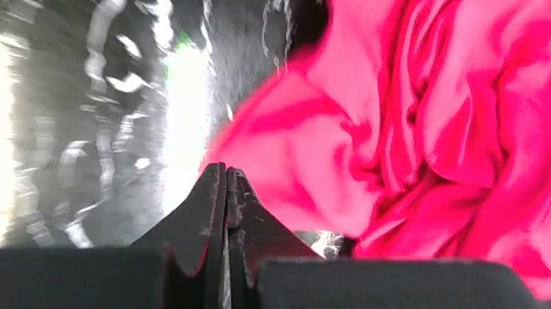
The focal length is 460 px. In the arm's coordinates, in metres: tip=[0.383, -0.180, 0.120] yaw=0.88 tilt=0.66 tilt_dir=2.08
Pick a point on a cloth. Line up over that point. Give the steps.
Cloth: at (420, 137)
Going straight down, the gripper lands at: (172, 101)
Gap right in the picture ≈ 0.160 m
Gap up in the picture ≈ -0.027 m
Picture right, in the arm's axes = (cos(yaw), sin(yaw)) = (cos(0.88), sin(0.88)) = (0.637, 0.771)
Picture up, in the arm's axes = (-sin(yaw), cos(yaw)) = (-0.771, 0.637)
Move = gap right × picture right + gap up × picture up = 0.160 × (0.637, 0.771) + (-0.027) × (-0.771, 0.637) = (0.123, 0.106) m
Goal = tip + move = (0.383, -0.180) + (0.123, 0.106) = (0.506, -0.074) m
Distance to move = √(0.123² + 0.106²) = 0.162 m
Lined up before the move (within 0.02 m)? 0.162 ≥ 0.02, so no
